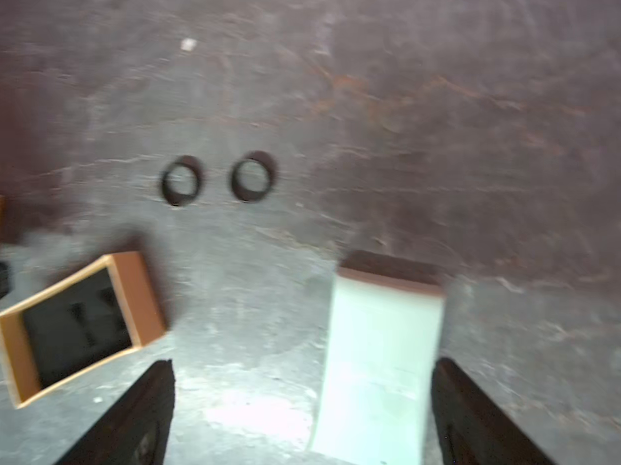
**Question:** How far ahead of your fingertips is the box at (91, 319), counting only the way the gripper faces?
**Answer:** 7.3 cm

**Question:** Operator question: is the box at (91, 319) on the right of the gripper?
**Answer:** No

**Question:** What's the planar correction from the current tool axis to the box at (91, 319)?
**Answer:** Left: 11.4 cm, down: 5.4 cm

